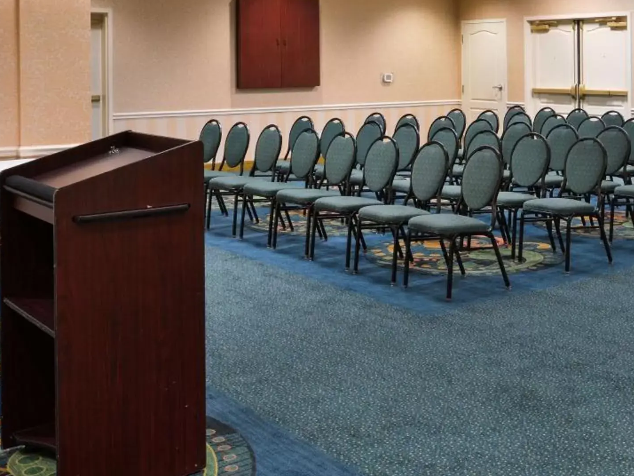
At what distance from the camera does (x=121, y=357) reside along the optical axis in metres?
3.58

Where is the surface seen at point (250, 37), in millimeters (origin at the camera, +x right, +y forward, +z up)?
(-953, 14780, 2933)

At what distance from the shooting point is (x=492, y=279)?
7.28m

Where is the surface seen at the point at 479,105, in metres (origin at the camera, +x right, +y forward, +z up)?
(2.81, 17.07, 2.29)

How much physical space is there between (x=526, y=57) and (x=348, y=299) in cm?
1031

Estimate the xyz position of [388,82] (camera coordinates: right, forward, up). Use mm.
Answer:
(1196, 16503, 2576)

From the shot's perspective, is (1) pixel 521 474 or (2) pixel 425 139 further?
(2) pixel 425 139

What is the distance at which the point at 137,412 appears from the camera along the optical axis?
3674 mm

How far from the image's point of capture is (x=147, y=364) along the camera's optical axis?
365 cm

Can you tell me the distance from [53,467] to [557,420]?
210cm

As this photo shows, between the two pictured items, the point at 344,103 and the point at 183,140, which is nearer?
the point at 183,140

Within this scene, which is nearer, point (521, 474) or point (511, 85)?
point (521, 474)

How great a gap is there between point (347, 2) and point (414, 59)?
1693mm

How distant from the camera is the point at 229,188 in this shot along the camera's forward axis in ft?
31.5

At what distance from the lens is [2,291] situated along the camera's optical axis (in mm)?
4193

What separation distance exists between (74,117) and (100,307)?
545 centimetres

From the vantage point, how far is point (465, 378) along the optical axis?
5006mm

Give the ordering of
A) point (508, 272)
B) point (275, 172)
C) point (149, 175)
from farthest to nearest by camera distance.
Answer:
point (275, 172)
point (508, 272)
point (149, 175)

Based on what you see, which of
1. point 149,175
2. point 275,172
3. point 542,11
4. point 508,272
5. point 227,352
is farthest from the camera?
point 542,11

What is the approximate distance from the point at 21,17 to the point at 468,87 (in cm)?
1023

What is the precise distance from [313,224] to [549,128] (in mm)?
3195

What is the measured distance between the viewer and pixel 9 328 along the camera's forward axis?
4.18 metres

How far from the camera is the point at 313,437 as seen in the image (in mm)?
4263
